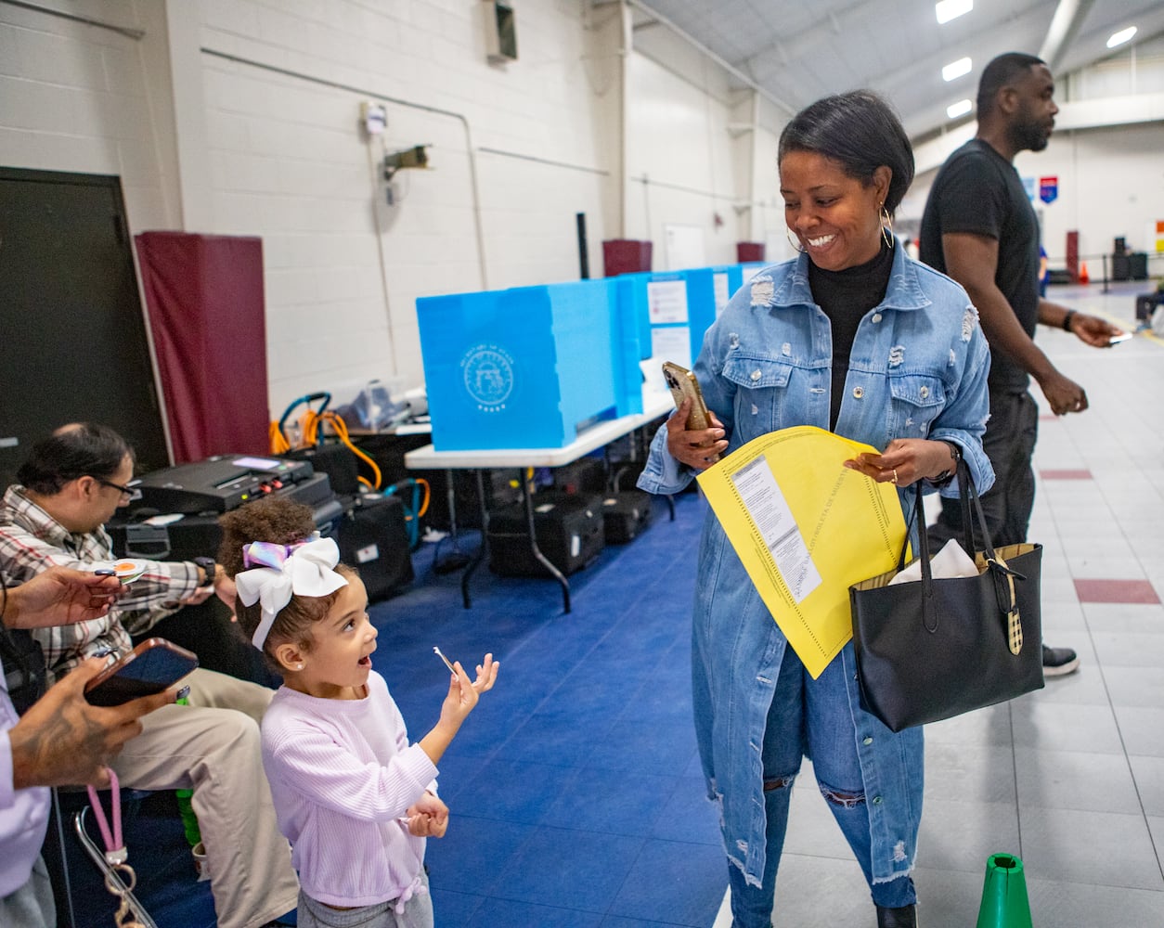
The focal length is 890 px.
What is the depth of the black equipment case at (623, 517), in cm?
481.2
